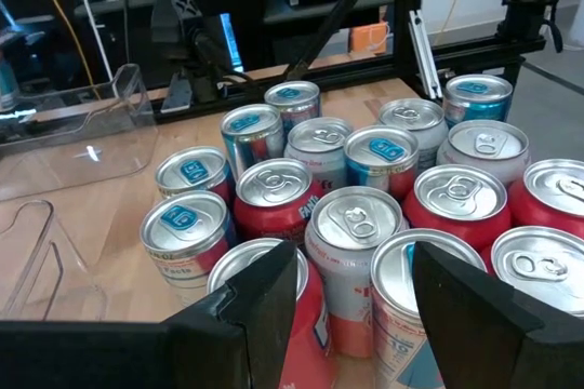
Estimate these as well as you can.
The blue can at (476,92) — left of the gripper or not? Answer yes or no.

No

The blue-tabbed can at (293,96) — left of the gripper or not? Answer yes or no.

Yes

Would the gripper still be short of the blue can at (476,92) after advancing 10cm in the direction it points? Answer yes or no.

Yes

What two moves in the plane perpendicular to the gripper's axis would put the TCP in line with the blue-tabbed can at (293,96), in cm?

left 2.8 / up 3.4

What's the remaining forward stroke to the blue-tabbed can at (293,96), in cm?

23.6

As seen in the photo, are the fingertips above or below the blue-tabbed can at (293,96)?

Below

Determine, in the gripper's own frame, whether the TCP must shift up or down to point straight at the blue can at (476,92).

up

